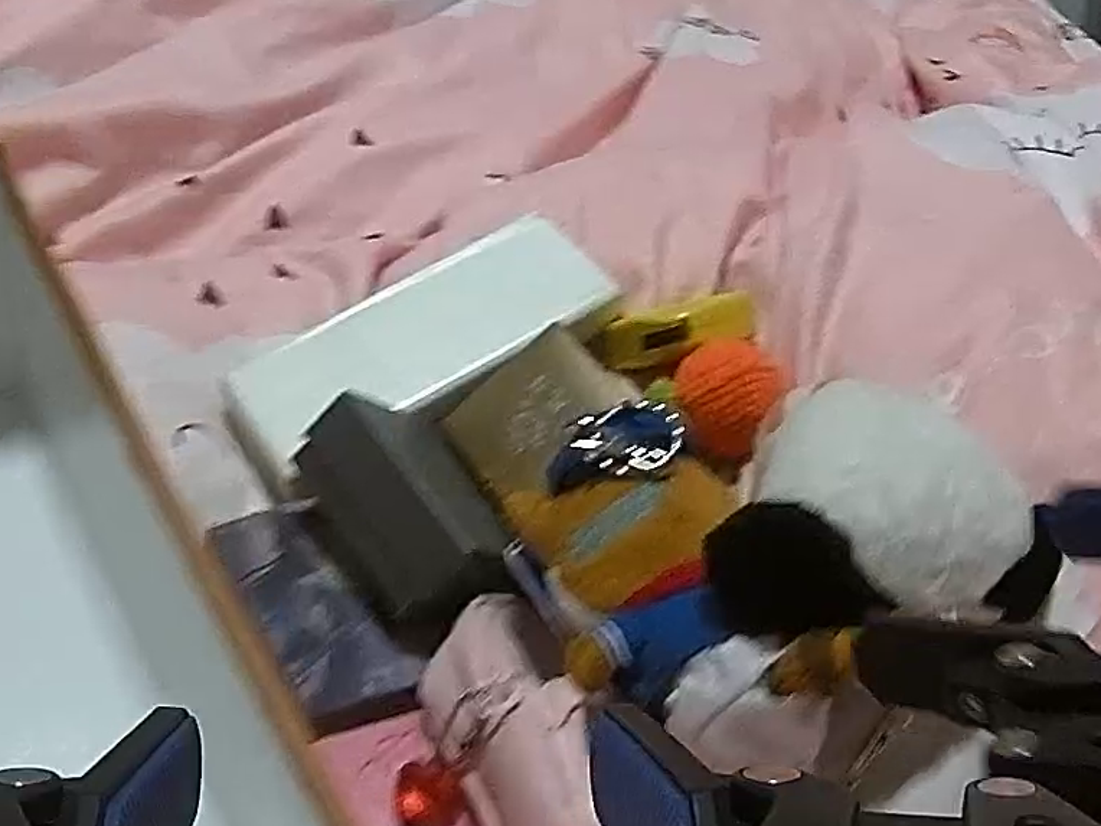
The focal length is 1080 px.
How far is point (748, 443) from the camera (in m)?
0.361
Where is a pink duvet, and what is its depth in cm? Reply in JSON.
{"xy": [264, 78], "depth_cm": 58.5}
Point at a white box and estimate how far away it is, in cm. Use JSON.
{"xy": [464, 313], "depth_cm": 41.7}
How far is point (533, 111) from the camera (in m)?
0.602
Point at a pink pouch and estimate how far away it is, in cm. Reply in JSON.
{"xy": [513, 730], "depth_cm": 28.0}
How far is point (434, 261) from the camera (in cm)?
47.1
